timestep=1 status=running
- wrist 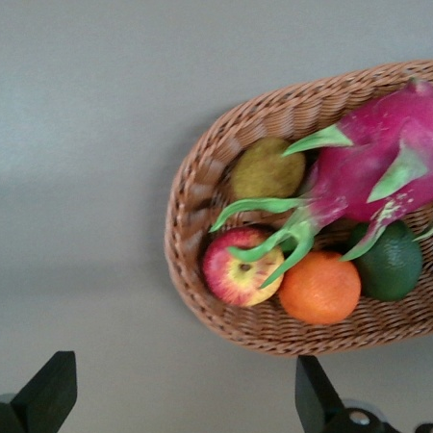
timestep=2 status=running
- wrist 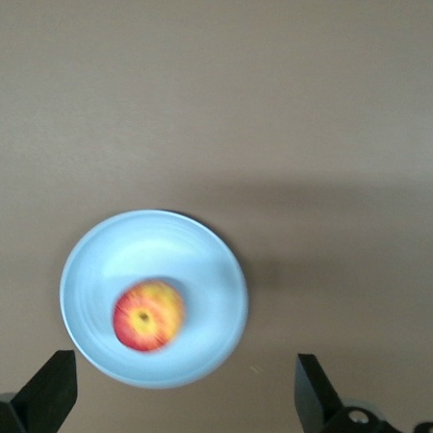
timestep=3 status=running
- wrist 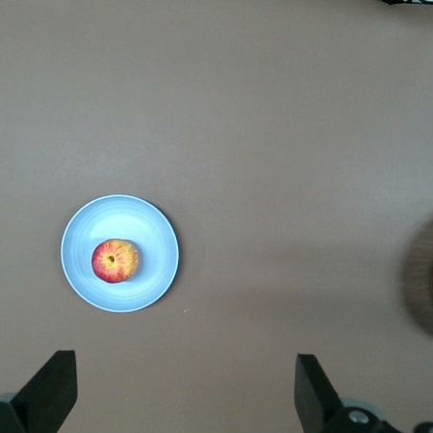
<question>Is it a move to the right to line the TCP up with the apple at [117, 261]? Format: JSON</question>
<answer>{"answer": false}</answer>
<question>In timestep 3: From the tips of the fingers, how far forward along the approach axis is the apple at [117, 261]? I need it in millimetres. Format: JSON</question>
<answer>{"answer_mm": 428}</answer>
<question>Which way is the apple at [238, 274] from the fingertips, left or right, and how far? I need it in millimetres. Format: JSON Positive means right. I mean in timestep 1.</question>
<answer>{"right_mm": 34}</answer>
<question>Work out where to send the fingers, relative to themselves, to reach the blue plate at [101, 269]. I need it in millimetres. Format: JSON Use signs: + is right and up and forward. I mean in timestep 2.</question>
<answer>{"right_mm": -111, "up_mm": 1, "forward_mm": 251}</answer>
